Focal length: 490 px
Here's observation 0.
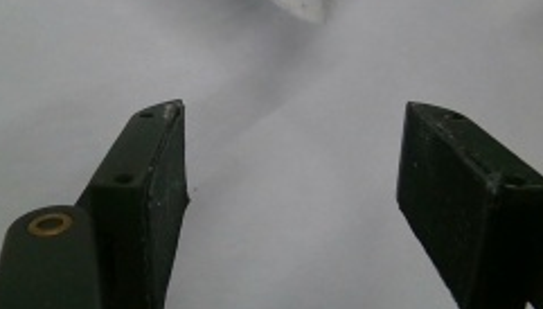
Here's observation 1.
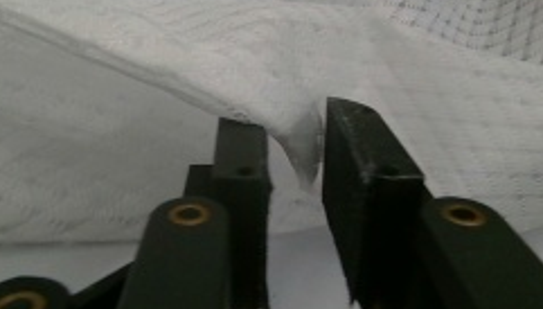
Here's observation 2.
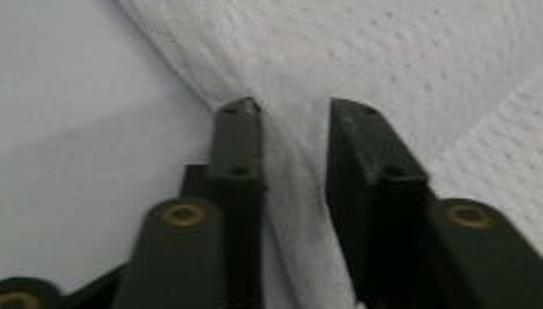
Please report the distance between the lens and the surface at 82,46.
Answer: 11.5 centimetres.
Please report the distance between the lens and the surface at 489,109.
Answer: 15.3 centimetres.
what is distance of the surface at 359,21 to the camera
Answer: 13.3 centimetres.
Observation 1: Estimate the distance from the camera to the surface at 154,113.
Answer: 11.1 centimetres.
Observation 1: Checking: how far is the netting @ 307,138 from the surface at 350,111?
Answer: 1.7 centimetres.
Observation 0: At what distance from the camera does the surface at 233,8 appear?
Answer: 17.7 centimetres.
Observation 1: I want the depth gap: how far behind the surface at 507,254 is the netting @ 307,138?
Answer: 5.2 centimetres.
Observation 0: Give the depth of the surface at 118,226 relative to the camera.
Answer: 7.4 centimetres.
